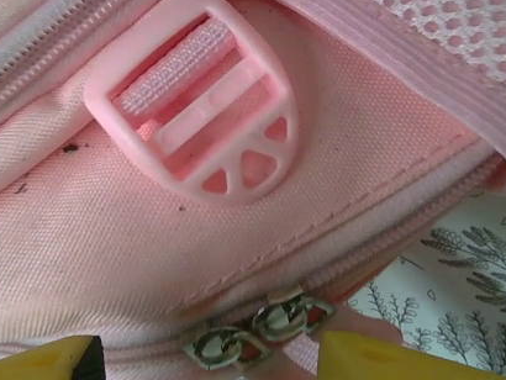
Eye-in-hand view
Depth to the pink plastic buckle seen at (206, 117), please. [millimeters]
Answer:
~90 millimetres
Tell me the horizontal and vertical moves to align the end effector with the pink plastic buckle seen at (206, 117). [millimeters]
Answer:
left 0 millimetres / up 43 millimetres
